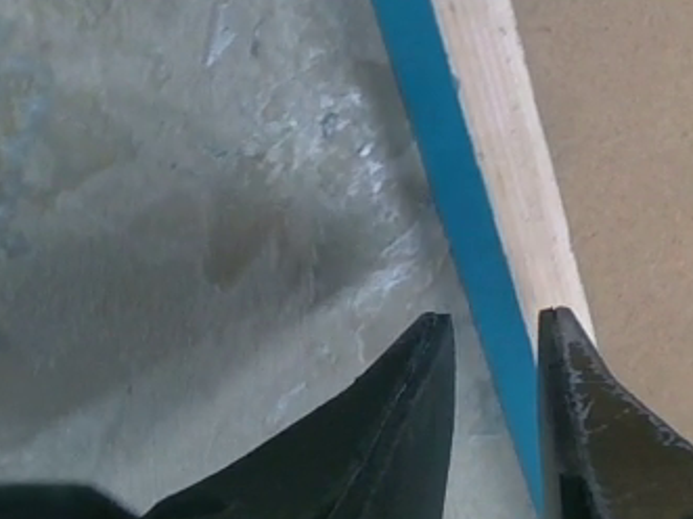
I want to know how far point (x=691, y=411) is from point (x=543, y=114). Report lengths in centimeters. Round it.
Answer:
9 cm.
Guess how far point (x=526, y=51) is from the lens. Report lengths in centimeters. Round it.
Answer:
16 cm.
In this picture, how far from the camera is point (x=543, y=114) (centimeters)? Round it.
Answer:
17 cm.
